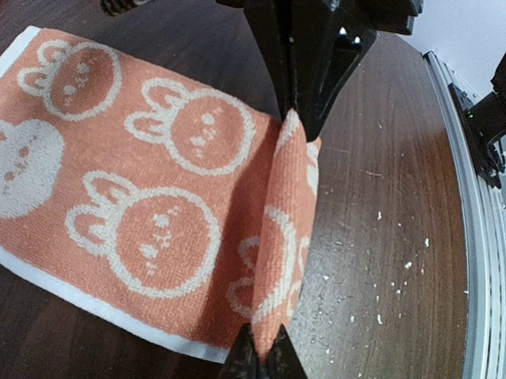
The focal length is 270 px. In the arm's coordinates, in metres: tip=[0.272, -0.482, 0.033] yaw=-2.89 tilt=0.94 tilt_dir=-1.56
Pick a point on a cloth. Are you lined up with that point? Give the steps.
Cloth: at (159, 199)
Where the gripper would land, going straight down: (247, 333)
Gap right in the image ≈ -0.047 m
Gap up in the image ≈ 0.054 m
Image right, in the arm's axes = (cos(yaw), sin(yaw)) = (cos(-2.89), sin(-2.89)) = (-0.969, -0.249)
Image up, in the arm's axes = (-sin(yaw), cos(yaw)) = (0.249, -0.969)
Move = gap right · image right + gap up · image up = -0.047 · (-0.969, -0.249) + 0.054 · (0.249, -0.969) = (0.059, -0.041) m
Goal = tip + move = (0.272, -0.482) + (0.059, -0.041) = (0.331, -0.523) m
Distance to move = √(0.059² + (-0.041)²) = 0.072 m
Lined up (within 0.02 m)? 0.072 ≥ 0.02, so no
